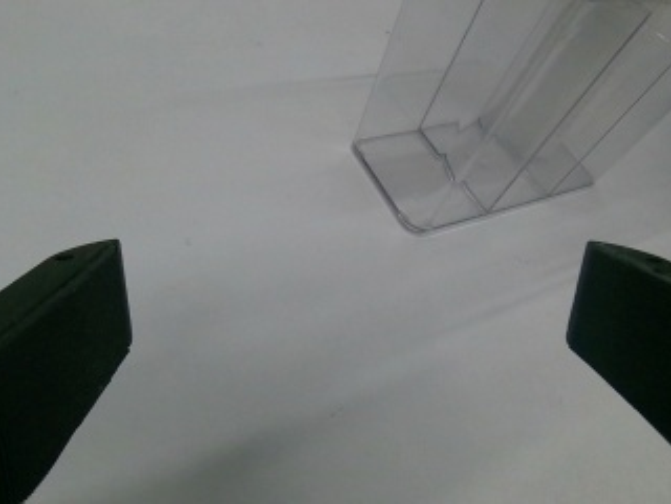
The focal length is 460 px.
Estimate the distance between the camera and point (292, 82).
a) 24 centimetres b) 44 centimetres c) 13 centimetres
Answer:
a)
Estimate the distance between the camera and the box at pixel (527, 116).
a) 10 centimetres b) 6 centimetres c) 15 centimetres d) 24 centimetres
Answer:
c)
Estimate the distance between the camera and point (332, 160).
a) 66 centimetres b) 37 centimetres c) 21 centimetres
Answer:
c)
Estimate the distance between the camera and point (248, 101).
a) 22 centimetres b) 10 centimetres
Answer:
a)
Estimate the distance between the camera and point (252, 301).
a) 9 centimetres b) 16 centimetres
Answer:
b)
